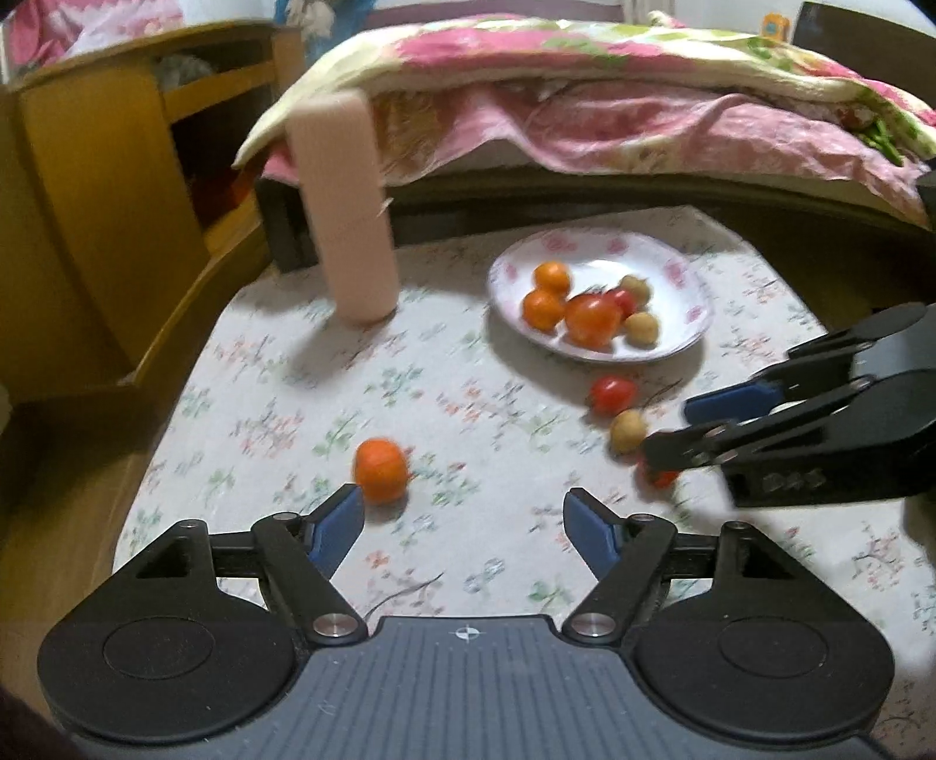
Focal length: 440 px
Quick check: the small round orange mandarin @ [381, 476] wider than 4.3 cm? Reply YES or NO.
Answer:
NO
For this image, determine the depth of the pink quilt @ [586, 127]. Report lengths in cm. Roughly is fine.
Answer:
34 cm
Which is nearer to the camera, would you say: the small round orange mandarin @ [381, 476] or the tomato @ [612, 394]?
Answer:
the small round orange mandarin
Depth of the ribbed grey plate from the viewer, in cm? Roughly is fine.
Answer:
5 cm
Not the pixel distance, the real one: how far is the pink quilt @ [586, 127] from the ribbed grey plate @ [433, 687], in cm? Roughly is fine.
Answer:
42 cm
